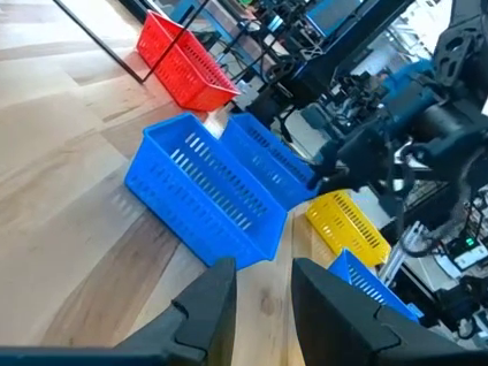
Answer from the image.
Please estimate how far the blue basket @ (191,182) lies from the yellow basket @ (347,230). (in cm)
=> 39.2 cm
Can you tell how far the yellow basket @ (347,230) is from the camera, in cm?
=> 62.7 cm
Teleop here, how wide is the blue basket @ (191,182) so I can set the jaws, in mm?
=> 146 mm
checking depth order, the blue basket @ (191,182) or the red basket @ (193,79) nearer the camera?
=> the blue basket
